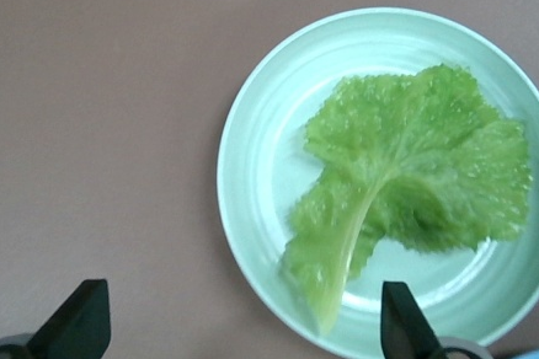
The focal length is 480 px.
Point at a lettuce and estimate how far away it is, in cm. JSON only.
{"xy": [427, 170], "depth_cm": 26.2}
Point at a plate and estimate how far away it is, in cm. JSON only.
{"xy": [474, 295], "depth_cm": 26.5}
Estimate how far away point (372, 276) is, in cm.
26.9
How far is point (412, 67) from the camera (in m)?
0.299
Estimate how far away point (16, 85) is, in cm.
29.1
